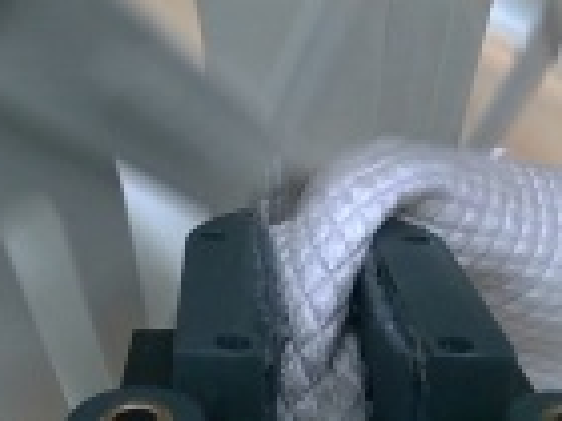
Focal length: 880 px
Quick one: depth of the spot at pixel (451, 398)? ~7.6 cm.
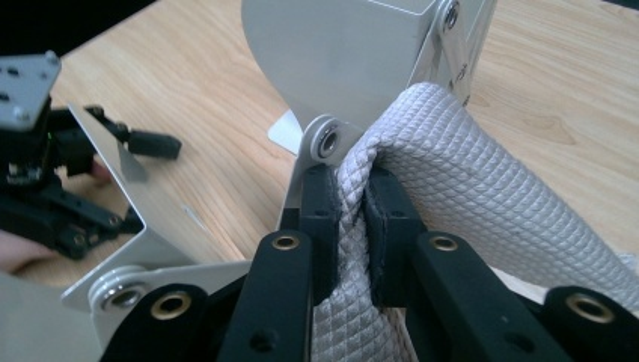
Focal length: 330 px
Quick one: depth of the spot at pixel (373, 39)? ~12.9 cm.
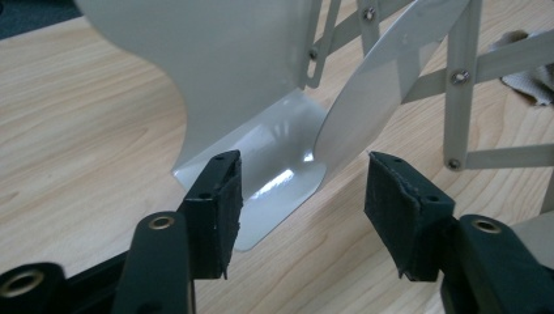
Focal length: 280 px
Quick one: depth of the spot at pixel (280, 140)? ~24.1 cm.
